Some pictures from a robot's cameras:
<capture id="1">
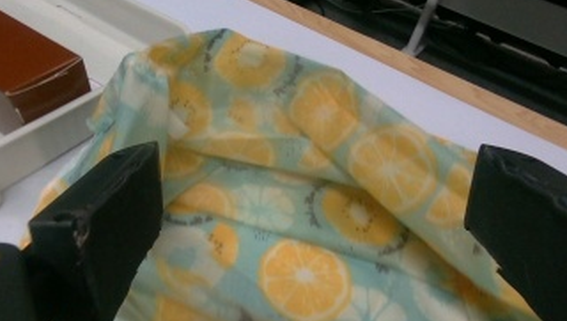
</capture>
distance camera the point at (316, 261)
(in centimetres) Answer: approximately 22.9 cm
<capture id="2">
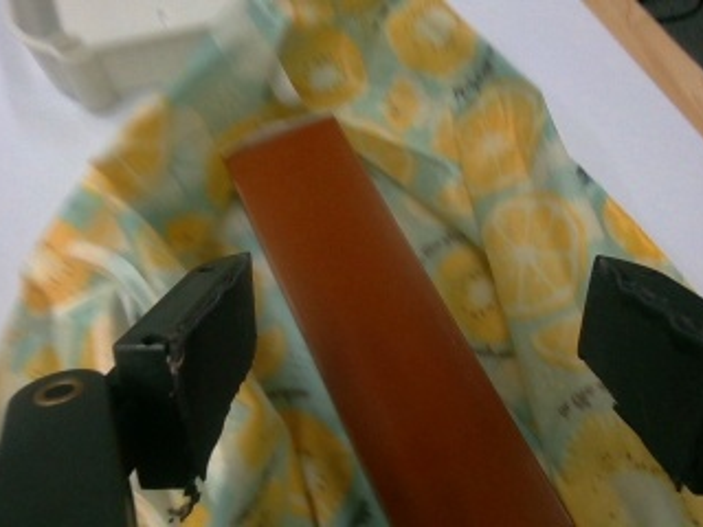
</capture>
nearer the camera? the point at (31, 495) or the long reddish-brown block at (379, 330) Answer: the point at (31, 495)
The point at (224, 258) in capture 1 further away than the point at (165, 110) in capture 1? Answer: yes
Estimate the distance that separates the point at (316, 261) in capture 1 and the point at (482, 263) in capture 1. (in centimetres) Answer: approximately 8.8 cm
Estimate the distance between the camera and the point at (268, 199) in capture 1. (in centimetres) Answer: approximately 24.4 cm
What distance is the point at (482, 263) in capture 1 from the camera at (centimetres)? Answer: approximately 18.2 cm
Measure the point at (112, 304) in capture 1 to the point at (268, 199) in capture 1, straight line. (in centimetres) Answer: approximately 17.3 cm
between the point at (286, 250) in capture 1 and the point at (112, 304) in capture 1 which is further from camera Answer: the point at (286, 250) in capture 1
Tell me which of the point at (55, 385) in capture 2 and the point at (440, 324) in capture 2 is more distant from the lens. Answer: the point at (440, 324) in capture 2
